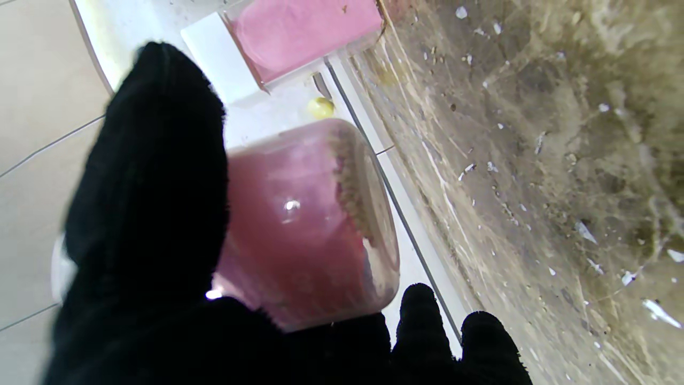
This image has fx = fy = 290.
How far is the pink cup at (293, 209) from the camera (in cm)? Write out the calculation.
Real size ≈ 6.2 cm
Opposite edges: (276, 134), (320, 325)
Size in the image = sqrt((320 - 276)^2 + (325 - 134)^2) = 196 px
Distance from the camera = focal length * real size / size in the image = 290 * 6.2 / 196 = 9.2 cm
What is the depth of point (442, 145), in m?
0.229
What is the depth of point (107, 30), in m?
0.484
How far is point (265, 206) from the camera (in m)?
0.085
